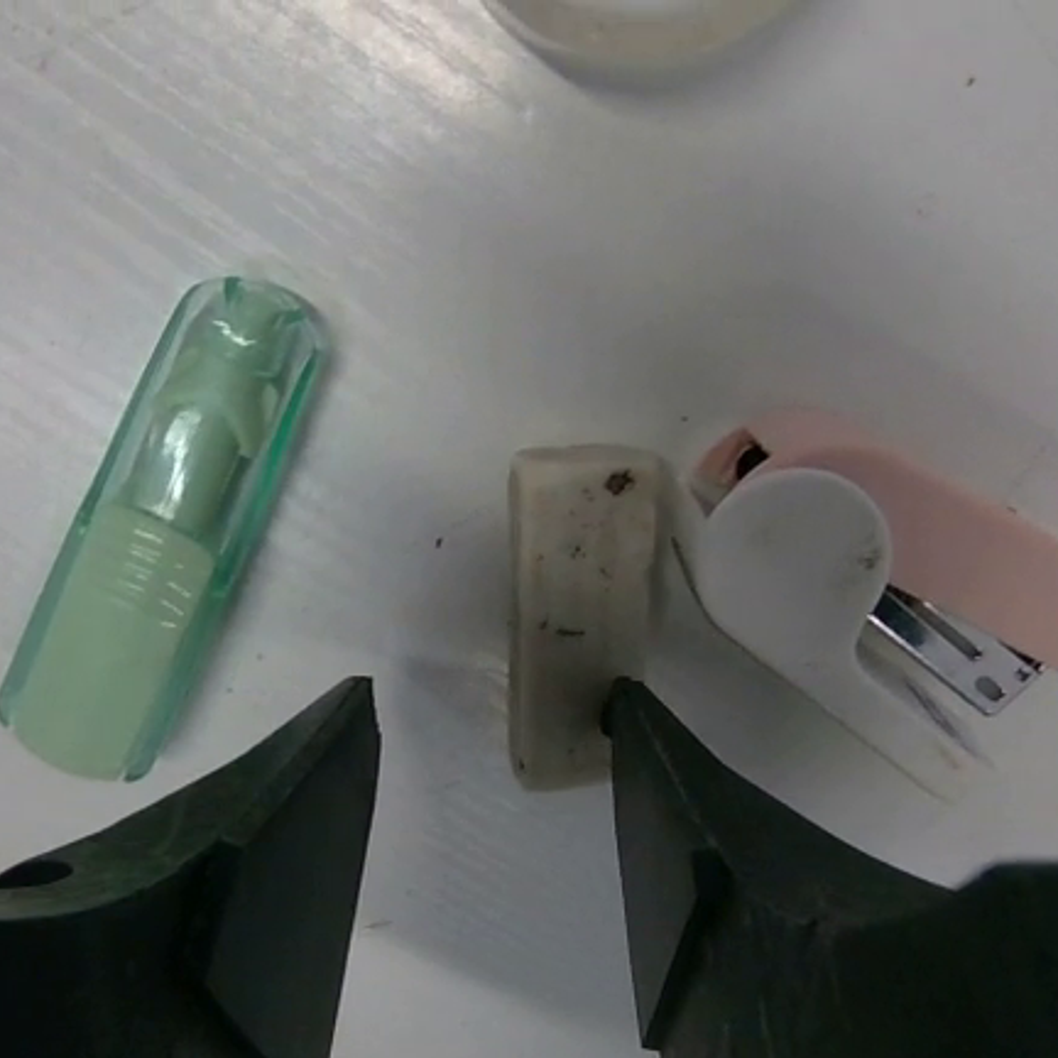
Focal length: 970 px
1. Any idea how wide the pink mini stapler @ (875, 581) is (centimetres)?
To fit around the pink mini stapler @ (875, 581), the fingers should spread 3.4 centimetres.
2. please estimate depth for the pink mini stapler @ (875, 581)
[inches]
The pink mini stapler @ (875, 581) is at a depth of 5.0 inches.
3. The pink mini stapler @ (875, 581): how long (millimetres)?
Measured end to end, the pink mini stapler @ (875, 581) is approximately 58 millimetres.
